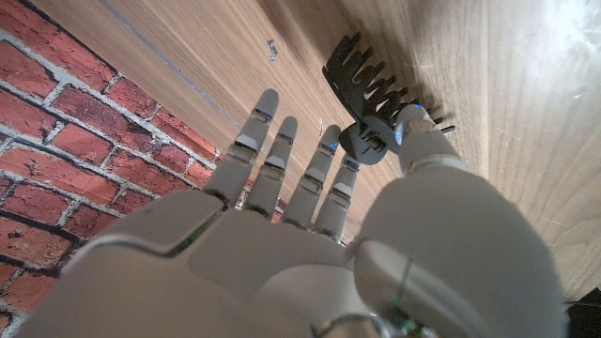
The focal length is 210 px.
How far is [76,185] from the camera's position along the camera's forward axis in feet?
1.54

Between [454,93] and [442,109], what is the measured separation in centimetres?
1.6

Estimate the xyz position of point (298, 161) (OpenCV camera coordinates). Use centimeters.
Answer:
(-1.2, -2.5, 40.3)

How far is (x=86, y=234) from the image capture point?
46.1 cm

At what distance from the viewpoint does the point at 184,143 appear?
0.59m

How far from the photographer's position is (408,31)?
131 mm

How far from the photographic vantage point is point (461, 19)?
11.4 cm

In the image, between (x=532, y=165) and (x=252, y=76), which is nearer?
(x=532, y=165)

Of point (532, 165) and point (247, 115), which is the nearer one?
point (532, 165)

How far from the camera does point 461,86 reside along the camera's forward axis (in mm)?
143

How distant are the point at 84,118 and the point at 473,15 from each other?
66.7cm

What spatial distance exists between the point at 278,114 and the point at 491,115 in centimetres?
22.1

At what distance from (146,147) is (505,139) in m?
0.68

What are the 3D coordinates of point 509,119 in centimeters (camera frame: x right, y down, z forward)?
(14.4, -3.7, 14.7)

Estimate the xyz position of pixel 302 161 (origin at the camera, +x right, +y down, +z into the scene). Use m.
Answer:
(-0.003, -0.025, 0.391)

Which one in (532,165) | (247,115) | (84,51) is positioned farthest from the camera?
(84,51)

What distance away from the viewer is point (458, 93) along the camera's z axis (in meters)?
0.15

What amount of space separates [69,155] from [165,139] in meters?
0.18

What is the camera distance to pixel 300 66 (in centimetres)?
19.5

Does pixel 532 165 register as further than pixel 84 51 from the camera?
No

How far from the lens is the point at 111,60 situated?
0.42 meters

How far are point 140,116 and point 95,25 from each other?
0.23m

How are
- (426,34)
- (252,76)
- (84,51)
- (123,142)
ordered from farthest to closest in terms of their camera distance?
(123,142), (84,51), (252,76), (426,34)
